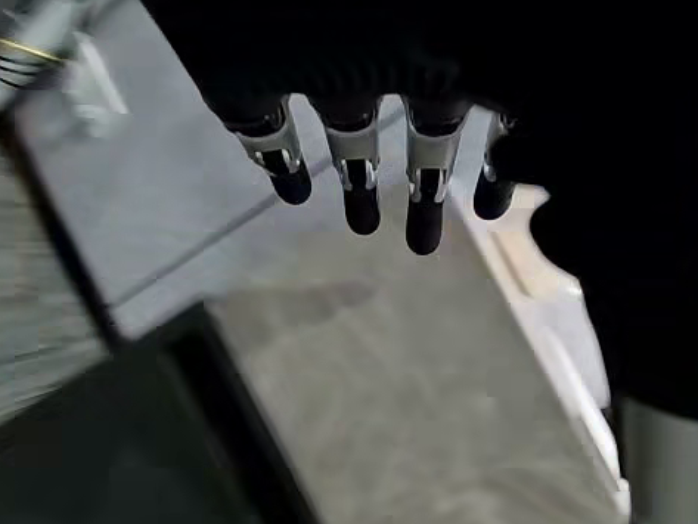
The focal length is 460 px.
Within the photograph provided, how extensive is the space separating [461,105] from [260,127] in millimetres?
54

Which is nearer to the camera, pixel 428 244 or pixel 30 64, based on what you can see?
pixel 428 244

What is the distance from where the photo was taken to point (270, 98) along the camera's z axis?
0.095 m

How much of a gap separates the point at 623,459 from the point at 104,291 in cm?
99.8

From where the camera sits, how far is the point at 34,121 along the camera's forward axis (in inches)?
37.04

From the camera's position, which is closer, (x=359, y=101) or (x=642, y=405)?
(x=642, y=405)

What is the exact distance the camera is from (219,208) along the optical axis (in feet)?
2.762

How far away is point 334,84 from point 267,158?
8.9cm

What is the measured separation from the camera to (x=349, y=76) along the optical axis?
0.074m

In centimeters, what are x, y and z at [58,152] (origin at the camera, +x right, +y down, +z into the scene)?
(-53.1, -20.0, 93.2)

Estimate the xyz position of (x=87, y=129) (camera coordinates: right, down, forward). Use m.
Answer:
(-0.466, -0.239, 0.908)

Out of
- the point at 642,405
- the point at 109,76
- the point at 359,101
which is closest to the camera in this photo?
the point at 642,405

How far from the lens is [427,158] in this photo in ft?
0.476

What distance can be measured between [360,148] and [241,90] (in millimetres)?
69

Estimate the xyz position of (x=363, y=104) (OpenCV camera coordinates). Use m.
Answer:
(0.004, -0.040, 0.120)

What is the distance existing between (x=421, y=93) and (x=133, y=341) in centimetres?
33.0

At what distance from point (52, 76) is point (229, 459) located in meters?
0.877

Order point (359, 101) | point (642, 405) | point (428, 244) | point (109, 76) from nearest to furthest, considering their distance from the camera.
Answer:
point (642, 405) < point (359, 101) < point (428, 244) < point (109, 76)

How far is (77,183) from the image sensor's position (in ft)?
3.040

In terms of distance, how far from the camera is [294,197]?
0.191m

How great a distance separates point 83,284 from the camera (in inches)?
37.04

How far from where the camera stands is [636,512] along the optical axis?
75 mm
